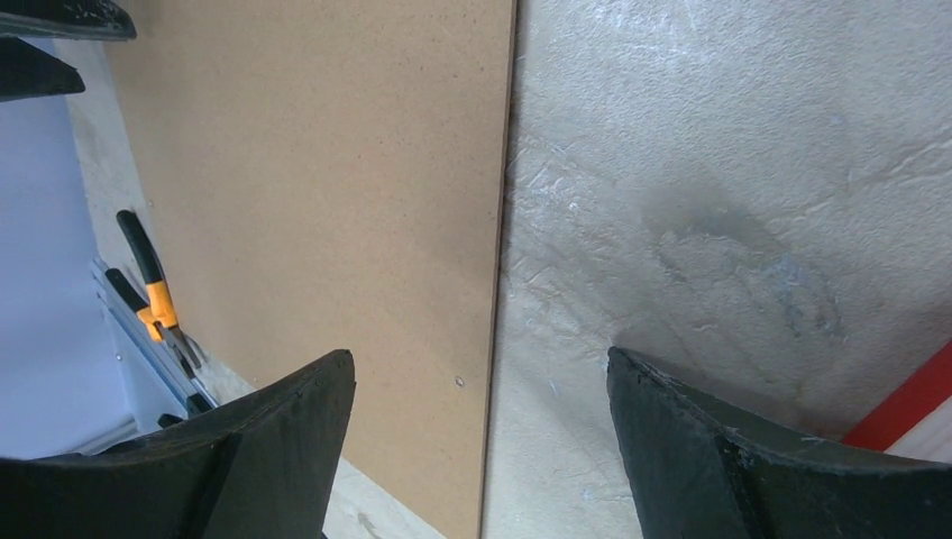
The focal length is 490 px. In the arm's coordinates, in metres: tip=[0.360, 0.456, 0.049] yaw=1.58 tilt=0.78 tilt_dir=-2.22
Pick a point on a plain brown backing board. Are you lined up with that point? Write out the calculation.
Plain brown backing board: pixel (316, 111)
Going straight down, the gripper lands at: (528, 329)
Offset right in the picture ≈ -0.099 m
Offset up in the picture ≈ 0.069 m
Picture right, in the arm's axes = (cos(yaw), sin(yaw)) = (cos(1.58), sin(1.58)) = (-0.009, 1.000)
Picture up, in the arm's axes = (-sin(yaw), cos(yaw)) = (-1.000, -0.009)
Move = offset right × picture right + offset up × picture up = -0.099 × (-0.009, 1.000) + 0.069 × (-1.000, -0.009) = (-0.068, -0.100) m
New position = tip + move = (0.360, 0.456) + (-0.068, -0.100) = (0.292, 0.356) m
Distance to move = √((-0.068)² + (-0.100)²) = 0.121 m
Lined up (within 0.02 m)? 0.121 ≥ 0.02, so no
